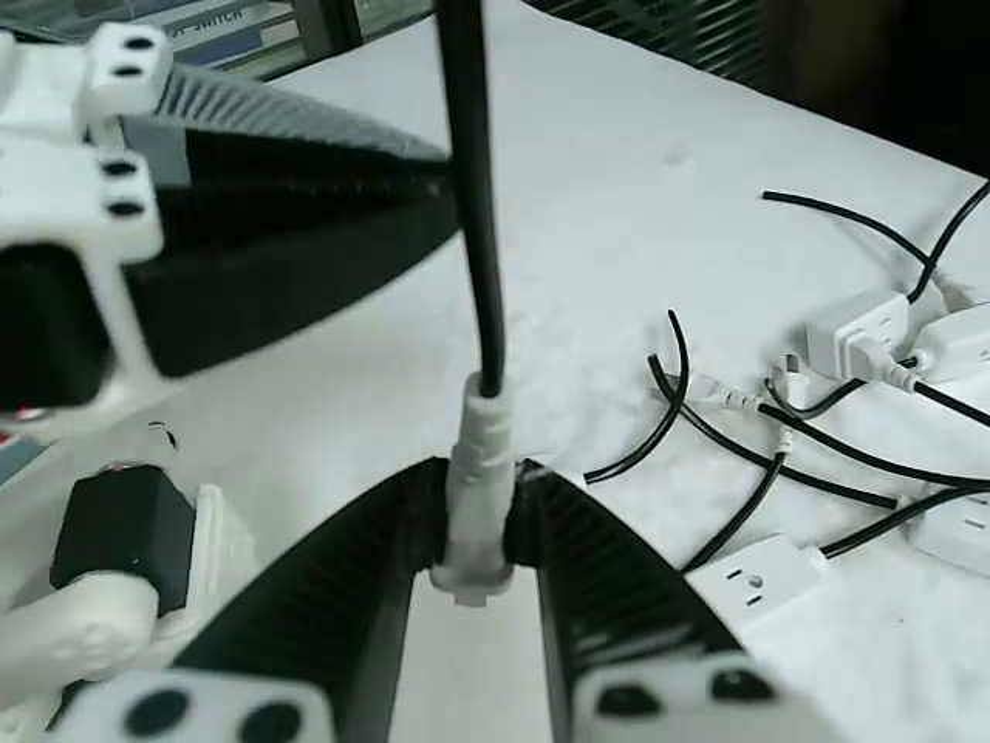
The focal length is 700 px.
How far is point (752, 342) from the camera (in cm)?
37.5
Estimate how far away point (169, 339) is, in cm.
11.2
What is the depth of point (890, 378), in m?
0.32
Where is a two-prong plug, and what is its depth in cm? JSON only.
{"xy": [478, 443], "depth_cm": 11.3}
